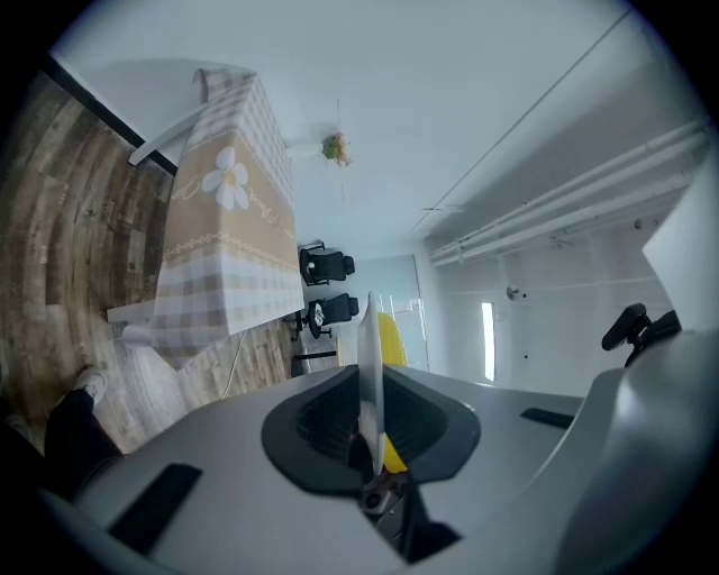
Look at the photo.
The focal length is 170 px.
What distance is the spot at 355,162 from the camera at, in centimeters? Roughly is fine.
100 centimeters.
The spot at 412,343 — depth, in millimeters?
3146 millimeters.
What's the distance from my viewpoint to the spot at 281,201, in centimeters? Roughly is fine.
68 centimeters.
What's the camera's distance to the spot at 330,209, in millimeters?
1603 millimeters.
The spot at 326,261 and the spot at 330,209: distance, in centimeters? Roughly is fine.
128 centimeters.
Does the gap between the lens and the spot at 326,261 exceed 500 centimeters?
No.
